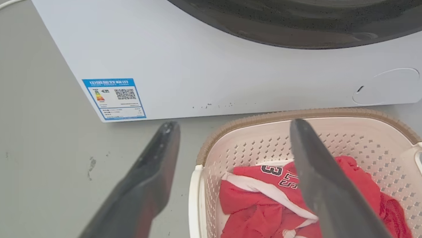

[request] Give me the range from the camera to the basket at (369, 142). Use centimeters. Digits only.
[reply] 40.2
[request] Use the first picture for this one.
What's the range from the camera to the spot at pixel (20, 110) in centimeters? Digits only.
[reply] 58.3
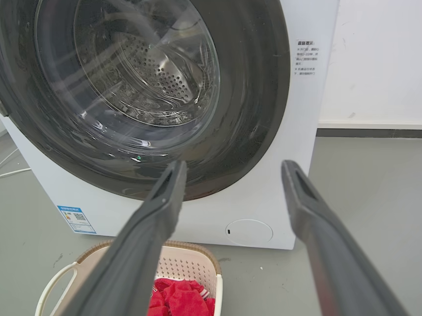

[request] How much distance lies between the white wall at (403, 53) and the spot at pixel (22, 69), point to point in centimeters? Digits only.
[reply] 109.4
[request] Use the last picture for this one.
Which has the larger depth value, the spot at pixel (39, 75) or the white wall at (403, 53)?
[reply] white wall at (403, 53)
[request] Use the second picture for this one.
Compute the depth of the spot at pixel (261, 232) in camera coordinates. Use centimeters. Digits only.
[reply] 58.9
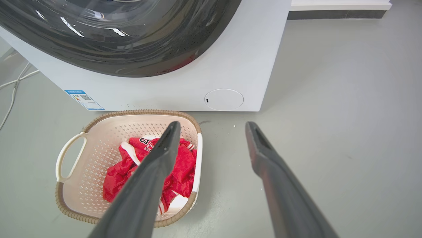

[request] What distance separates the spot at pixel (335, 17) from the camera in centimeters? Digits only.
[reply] 82.7
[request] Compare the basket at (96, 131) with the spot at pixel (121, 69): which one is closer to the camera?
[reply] spot at pixel (121, 69)
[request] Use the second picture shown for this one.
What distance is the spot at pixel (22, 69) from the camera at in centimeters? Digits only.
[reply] 41.2
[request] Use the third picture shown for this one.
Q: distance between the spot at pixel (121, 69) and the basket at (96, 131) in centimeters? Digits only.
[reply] 19.1
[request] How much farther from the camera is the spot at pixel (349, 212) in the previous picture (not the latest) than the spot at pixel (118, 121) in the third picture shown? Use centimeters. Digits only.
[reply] 27.0
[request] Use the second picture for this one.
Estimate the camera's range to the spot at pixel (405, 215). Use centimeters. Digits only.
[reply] 68.2
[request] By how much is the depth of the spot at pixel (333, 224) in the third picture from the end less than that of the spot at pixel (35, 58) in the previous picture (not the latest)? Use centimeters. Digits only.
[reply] 34.6
